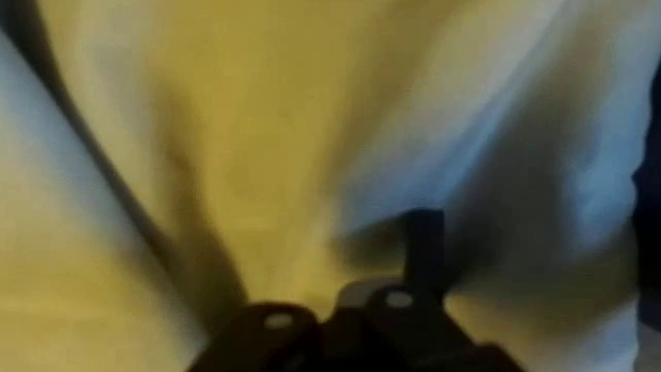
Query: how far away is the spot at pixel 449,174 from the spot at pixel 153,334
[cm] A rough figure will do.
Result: about 8 cm
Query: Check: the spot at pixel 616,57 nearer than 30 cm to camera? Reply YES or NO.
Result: YES
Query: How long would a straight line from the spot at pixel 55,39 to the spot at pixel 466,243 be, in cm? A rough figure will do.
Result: about 11 cm
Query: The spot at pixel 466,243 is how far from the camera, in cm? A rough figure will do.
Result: about 16 cm
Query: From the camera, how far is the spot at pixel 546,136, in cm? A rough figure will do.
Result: about 15 cm
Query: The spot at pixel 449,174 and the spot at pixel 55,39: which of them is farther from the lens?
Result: the spot at pixel 55,39
